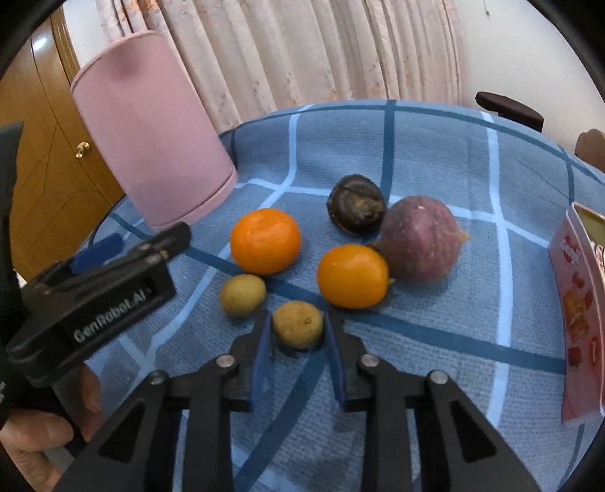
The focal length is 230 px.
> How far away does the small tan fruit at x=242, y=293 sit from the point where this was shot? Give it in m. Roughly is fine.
0.13
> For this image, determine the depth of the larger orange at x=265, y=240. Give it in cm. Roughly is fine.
14
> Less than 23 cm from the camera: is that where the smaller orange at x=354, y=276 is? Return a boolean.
true
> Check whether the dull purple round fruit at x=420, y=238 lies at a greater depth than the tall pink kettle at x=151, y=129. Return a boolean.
false
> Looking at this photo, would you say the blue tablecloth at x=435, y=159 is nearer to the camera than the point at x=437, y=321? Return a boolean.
false
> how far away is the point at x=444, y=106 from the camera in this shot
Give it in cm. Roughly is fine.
16
